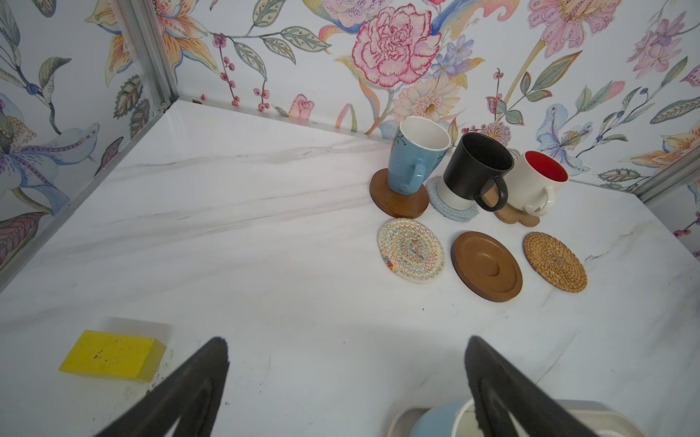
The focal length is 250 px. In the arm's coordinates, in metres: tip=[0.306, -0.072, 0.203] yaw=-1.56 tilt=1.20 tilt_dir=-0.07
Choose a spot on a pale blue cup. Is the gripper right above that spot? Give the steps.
Pale blue cup: at (412, 153)
Spot straight below the gripper: (307, 406)
Gap right in the picture ≈ 0.114 m
Gap up in the picture ≈ 0.270 m
Picture right, in the arm's axes = (cos(yaw), sin(yaw)) = (cos(-1.56), sin(-1.56)) = (0.011, -1.000)
Picture up, in the arm's axes = (-sin(yaw), cos(yaw)) = (1.000, 0.011)
Move = gap right × picture right + gap up × picture up = 0.114 × (0.011, -1.000) + 0.270 × (1.000, 0.011) = (0.271, -0.111) m
New position = tip + move = (0.306, -0.072) + (0.271, -0.111) = (0.577, -0.183) m
Length of the move = √(0.271² + (-0.111)²) = 0.293 m
Lined up (within 0.02 m)? 0.293 ≥ 0.02, so no
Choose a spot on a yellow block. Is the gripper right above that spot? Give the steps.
Yellow block: at (103, 355)
Spot straight below the gripper: (307, 406)
Gap right in the picture ≈ -0.178 m
Gap up in the picture ≈ 0.027 m
Picture right, in the arm's axes = (cos(yaw), sin(yaw)) = (cos(-1.56), sin(-1.56)) = (0.011, -1.000)
Picture up, in the arm's axes = (-sin(yaw), cos(yaw)) = (1.000, 0.011)
Move = gap right × picture right + gap up × picture up = -0.178 × (0.011, -1.000) + 0.027 × (1.000, 0.011) = (0.025, 0.178) m
New position = tip + move = (0.306, -0.072) + (0.025, 0.178) = (0.331, 0.106) m
Length of the move = √(0.025² + 0.178²) = 0.180 m
Lined up (within 0.02 m)? 0.180 ≥ 0.02, so no
